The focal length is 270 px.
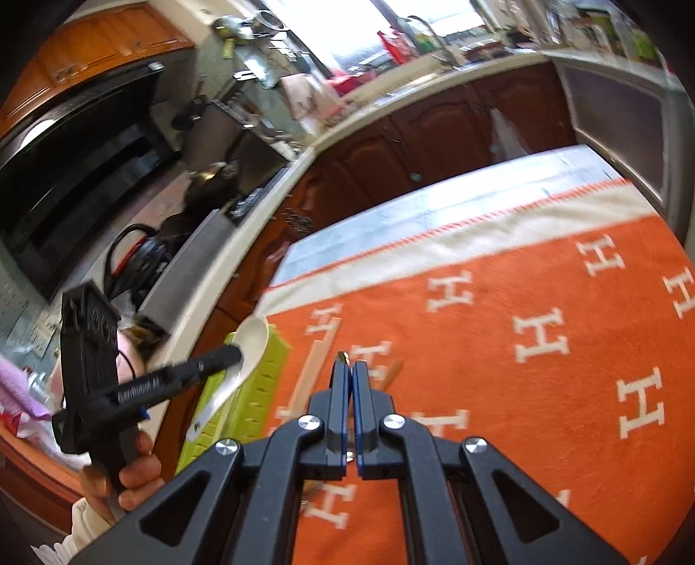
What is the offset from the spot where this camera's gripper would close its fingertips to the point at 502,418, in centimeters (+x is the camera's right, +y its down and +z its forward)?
(11.4, 5.3, 3.0)

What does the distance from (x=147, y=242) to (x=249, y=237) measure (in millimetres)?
313

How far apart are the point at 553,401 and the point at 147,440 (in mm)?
322

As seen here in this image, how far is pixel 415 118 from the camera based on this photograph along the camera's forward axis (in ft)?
2.69

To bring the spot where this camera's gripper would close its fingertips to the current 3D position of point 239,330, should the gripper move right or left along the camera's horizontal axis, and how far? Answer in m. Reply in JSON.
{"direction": "left", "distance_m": 0.097}

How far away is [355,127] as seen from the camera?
35.34 inches

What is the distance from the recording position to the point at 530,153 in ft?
2.50

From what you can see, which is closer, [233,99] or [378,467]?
[378,467]

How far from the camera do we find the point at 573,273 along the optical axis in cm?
18.2

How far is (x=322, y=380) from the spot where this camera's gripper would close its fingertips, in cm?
17.5

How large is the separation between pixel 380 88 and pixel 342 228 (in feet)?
3.98

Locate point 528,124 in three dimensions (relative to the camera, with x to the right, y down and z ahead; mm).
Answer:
(700, -676, 683)

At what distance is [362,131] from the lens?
908mm

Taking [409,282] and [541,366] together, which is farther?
[409,282]

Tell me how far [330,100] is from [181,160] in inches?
34.48

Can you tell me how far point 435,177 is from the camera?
99.6 cm

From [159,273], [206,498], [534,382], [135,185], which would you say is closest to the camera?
[206,498]

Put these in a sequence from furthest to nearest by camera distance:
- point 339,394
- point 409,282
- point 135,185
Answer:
point 135,185
point 409,282
point 339,394

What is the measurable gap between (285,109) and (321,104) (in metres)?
0.28

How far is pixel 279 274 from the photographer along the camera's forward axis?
554 mm

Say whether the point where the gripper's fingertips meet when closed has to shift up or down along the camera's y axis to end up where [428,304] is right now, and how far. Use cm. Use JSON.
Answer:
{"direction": "up", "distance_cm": 3.1}

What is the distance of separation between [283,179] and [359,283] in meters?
0.63

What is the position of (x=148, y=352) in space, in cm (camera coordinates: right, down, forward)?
(-50.8, 13.6, 52.5)

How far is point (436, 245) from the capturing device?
0.32m

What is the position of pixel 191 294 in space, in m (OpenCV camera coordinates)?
(-0.354, -0.010, 0.526)

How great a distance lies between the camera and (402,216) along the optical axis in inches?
16.42

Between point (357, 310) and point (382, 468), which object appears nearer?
point (382, 468)
